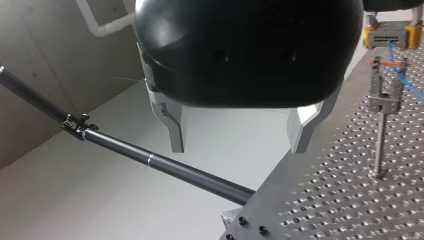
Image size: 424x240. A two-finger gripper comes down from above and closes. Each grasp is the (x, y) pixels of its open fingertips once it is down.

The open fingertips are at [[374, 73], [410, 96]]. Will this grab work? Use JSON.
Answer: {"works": true}

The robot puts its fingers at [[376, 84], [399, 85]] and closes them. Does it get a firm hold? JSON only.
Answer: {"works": false, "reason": "too_narrow"}

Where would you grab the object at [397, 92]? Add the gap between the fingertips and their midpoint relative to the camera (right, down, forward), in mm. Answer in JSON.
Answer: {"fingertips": [[360, 84], [416, 85]], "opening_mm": 55, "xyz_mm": [191, -49, 338]}

